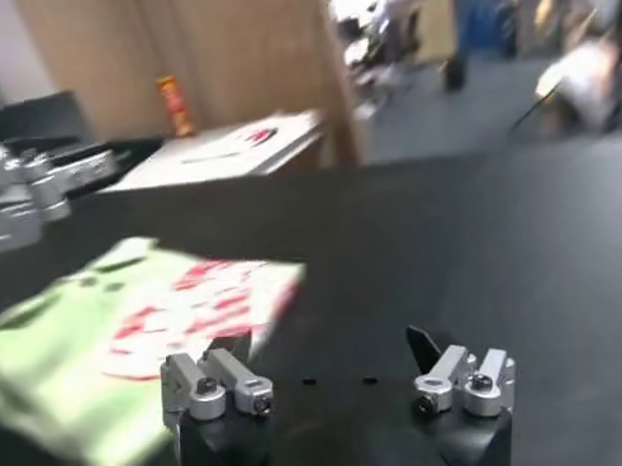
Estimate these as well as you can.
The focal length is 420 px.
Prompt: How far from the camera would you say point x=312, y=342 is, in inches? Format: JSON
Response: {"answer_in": 12.7}

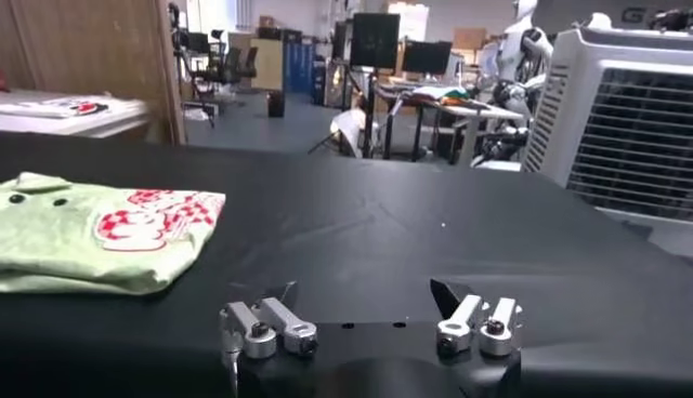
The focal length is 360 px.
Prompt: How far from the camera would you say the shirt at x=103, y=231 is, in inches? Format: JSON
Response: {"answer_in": 15.3}

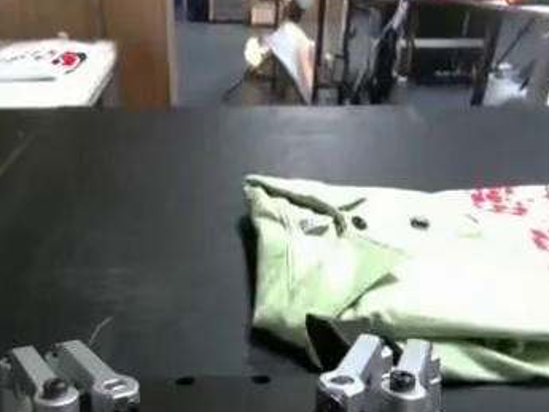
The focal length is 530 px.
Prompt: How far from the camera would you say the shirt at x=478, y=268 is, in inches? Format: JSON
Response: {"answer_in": 14.8}

